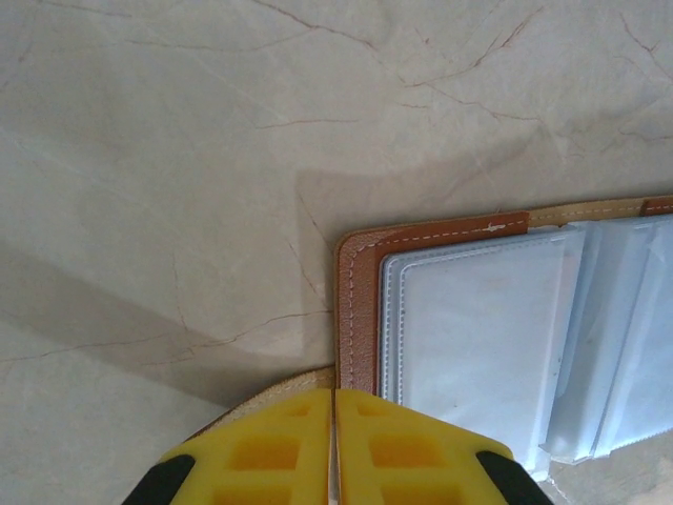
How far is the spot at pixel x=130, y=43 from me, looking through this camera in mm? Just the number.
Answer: 79
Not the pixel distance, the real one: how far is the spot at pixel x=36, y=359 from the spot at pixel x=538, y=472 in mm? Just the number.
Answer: 163
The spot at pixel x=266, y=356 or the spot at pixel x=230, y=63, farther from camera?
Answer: spot at pixel x=266, y=356
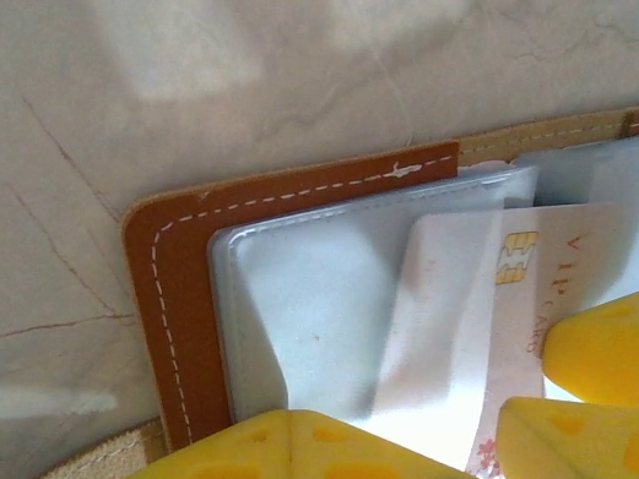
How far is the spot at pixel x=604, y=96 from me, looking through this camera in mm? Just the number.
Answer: 105
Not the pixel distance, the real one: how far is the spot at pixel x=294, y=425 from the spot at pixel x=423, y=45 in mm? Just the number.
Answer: 66
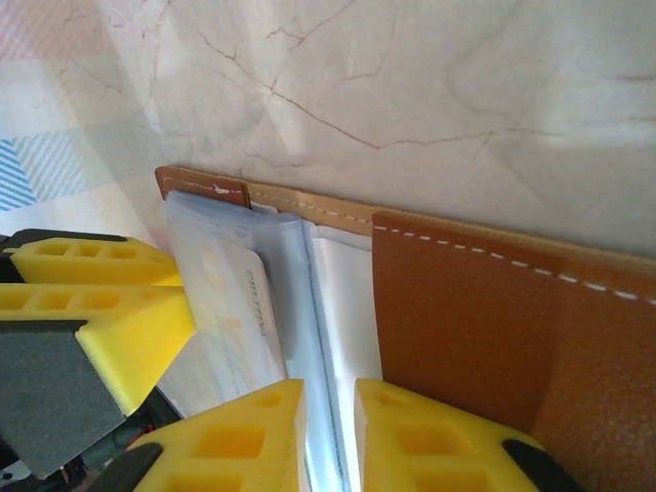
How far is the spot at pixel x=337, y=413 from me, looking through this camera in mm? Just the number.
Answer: 109
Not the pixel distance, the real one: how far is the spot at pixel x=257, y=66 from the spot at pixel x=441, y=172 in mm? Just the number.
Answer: 49
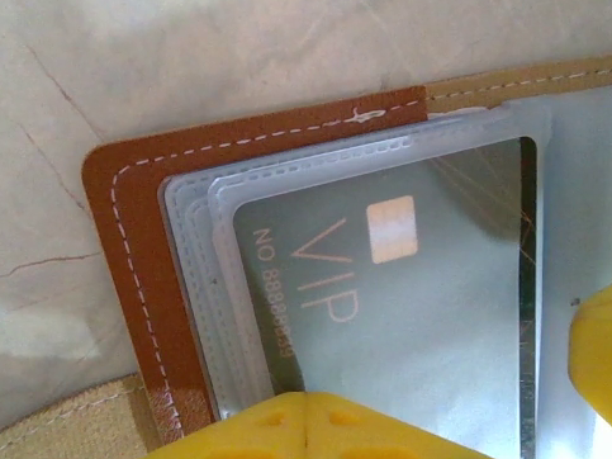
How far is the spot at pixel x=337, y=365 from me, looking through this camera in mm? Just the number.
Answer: 92
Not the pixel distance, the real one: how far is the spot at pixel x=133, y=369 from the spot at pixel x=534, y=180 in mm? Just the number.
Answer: 82
